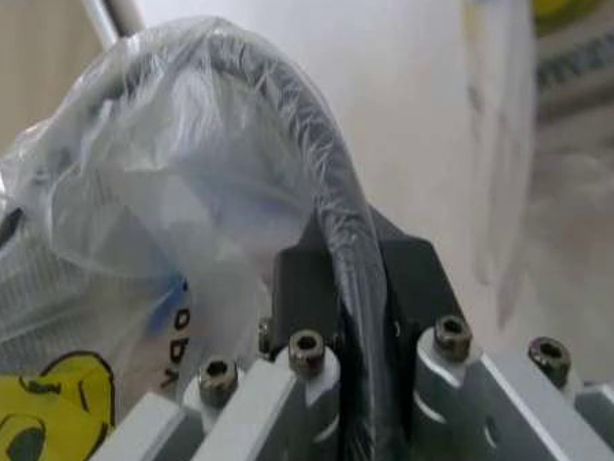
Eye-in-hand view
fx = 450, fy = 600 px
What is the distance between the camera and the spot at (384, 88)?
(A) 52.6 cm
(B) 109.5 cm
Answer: A
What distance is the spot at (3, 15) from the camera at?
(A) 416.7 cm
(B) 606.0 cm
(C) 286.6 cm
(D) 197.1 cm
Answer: D
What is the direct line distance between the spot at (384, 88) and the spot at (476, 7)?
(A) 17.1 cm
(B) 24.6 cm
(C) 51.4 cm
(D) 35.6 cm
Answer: A
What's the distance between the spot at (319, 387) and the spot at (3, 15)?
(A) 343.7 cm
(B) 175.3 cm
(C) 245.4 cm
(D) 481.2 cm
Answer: C
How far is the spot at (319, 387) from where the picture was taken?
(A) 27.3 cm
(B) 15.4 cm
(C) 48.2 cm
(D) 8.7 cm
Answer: D
